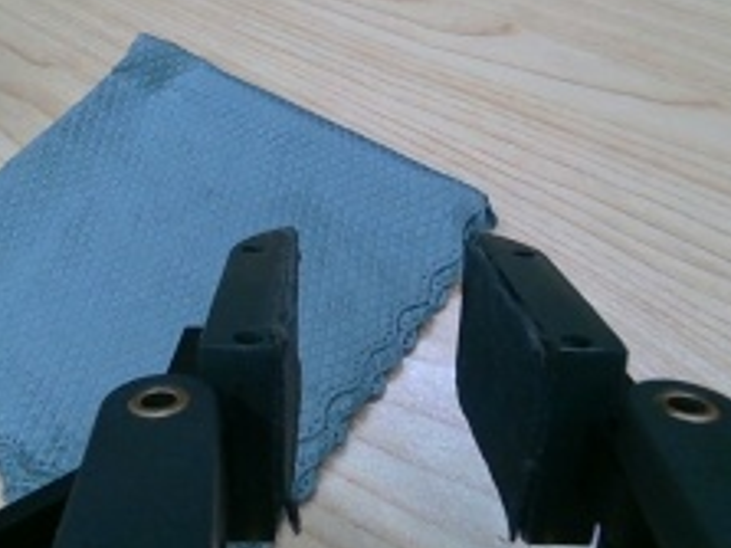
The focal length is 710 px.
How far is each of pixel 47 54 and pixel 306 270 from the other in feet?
0.44

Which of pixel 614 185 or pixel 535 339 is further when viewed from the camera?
pixel 614 185

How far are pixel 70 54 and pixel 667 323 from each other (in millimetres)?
201

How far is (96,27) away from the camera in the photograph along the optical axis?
0.24 metres

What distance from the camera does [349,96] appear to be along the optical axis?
0.21 metres

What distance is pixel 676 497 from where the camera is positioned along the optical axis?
0.06m

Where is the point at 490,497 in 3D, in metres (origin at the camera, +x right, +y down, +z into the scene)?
(0.025, 0.045, 0.146)

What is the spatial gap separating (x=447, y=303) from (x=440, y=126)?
5.9 centimetres

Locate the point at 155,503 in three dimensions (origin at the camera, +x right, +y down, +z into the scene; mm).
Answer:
(-18, 20, 60)

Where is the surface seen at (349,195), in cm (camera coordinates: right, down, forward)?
(-0.5, -2.1, 18.8)

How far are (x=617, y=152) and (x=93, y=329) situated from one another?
14.5cm

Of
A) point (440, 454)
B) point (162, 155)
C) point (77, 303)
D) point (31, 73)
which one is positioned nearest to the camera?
point (440, 454)

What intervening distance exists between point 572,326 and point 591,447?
1.2 cm

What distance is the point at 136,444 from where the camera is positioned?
6.6cm

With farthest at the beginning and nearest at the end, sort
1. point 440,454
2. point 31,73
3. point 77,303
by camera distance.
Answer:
point 31,73, point 77,303, point 440,454

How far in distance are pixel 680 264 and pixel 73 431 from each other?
14.7 centimetres

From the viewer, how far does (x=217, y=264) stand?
178mm

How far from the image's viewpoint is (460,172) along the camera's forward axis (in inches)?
7.71

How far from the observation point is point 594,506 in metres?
0.07

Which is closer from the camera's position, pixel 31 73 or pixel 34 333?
pixel 34 333

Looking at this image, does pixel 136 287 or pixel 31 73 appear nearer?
pixel 136 287

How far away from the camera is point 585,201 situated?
0.19 m

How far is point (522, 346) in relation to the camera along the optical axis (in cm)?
7.2
